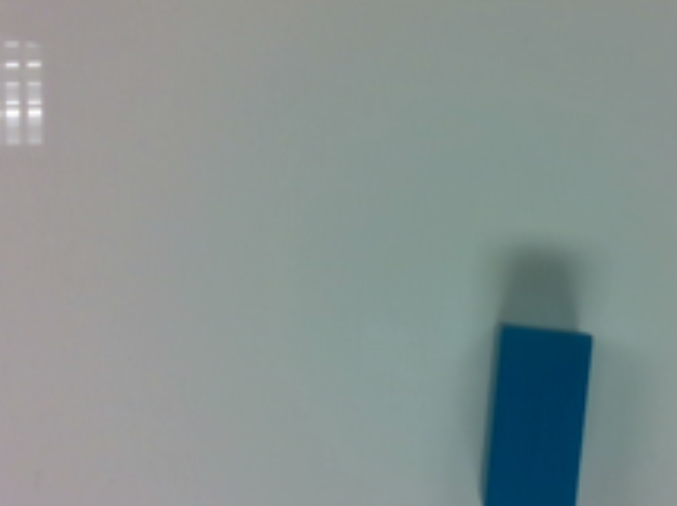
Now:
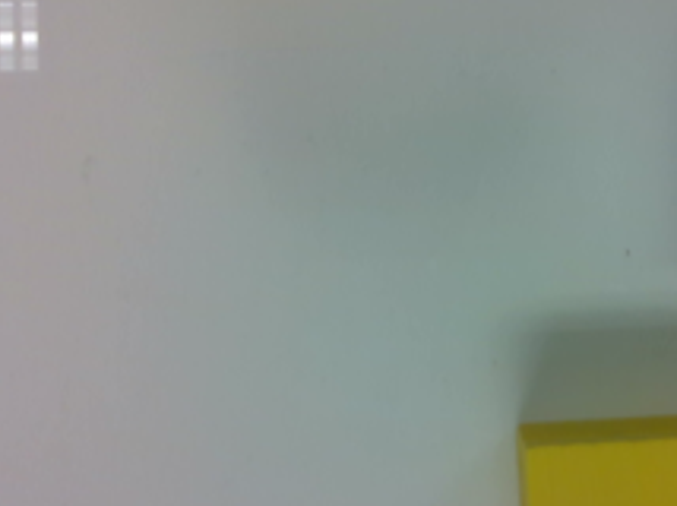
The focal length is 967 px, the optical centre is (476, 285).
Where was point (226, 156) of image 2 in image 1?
[132, 472]
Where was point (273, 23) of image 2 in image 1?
[164, 383]
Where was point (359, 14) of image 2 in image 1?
[223, 375]
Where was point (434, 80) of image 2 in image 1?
[275, 418]
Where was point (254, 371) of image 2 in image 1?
out of view
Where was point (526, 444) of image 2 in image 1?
out of view
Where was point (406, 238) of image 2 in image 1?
out of view
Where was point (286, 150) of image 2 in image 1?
[173, 467]
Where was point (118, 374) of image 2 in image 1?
out of view
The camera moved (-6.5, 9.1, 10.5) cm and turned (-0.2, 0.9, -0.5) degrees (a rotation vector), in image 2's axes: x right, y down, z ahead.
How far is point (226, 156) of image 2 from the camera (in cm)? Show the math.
Match in image 1: (132, 472)
Lens distortion: small
With the camera's turn undone = (132, 472) rotated by (0.2, -0.9, 0.5) degrees = (113, 466)
Shift in y = 466 − 156 = 310 px
Pixels from centre = 466 − 285 = 181 px
Depth = (focal length × move down − pixels from centre × move ahead) ÷ shift = (967 × 9.1 − 181 × 10.5) ÷ 310 = (8799.7 − 1900.5) ÷ 310 = 6899.2 ÷ 310 = 22.3 cm
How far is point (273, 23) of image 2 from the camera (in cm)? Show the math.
Match in image 1: (164, 383)
Lens distortion: small
With the camera's turn undone = (164, 383) rotated by (0.2, -0.9, 0.5) degrees = (146, 377)
Shift in y = 377 − 23 = 354 px
Pixels from centre = 377 − 285 = 92 px
Depth = (focal length × move down − pixels from centre × move ahead) ÷ shift = (967 × 9.1 − 92 × 10.5) ÷ 354 = (8799.7 − 966) ÷ 354 = 7833.7 ÷ 354 = 22.1 cm
